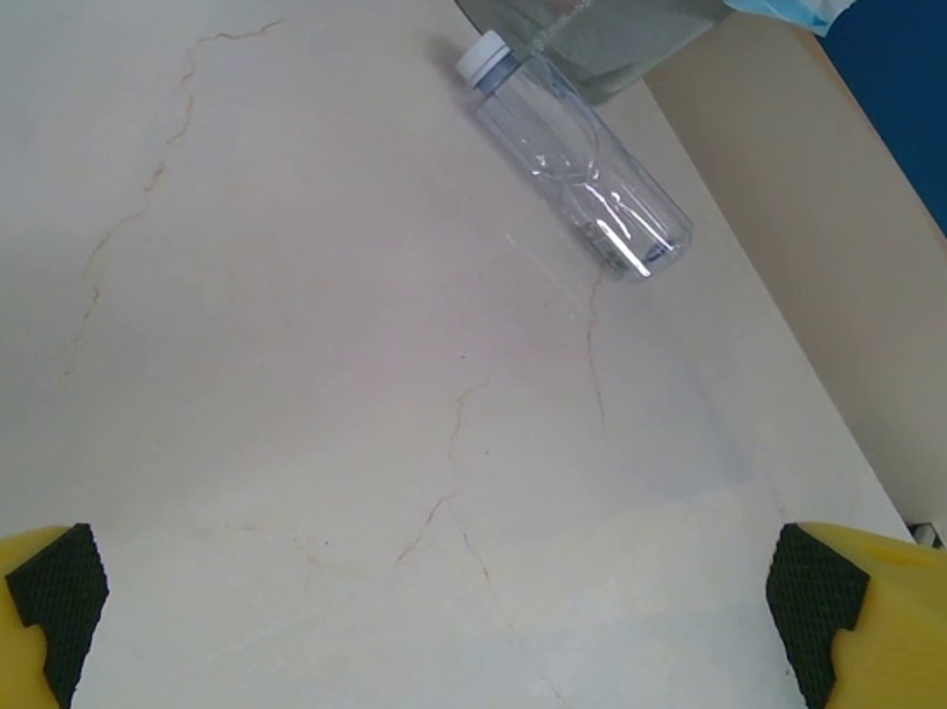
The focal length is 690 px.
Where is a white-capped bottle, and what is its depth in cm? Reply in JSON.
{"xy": [532, 110], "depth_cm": 41.3}
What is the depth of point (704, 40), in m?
0.64
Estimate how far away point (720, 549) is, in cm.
39.1
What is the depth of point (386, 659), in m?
0.24
